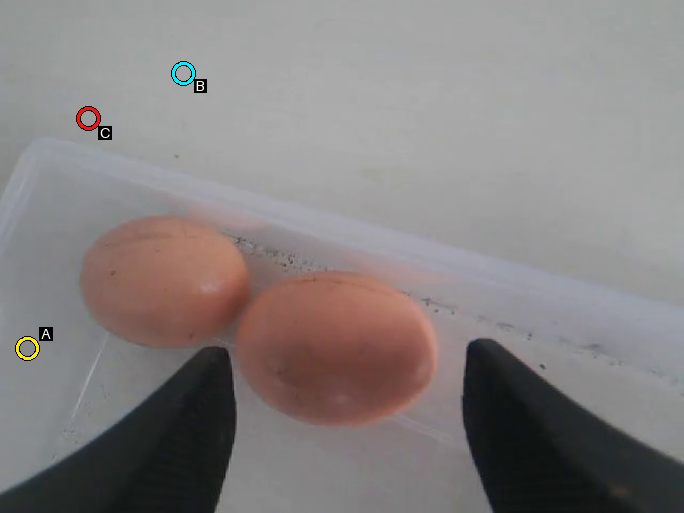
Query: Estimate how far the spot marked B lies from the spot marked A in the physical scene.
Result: Approx. 13.4cm
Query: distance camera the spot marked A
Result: Approx. 21.8cm
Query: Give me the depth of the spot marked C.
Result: Approx. 24.5cm
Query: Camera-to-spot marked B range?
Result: Approx. 23.6cm
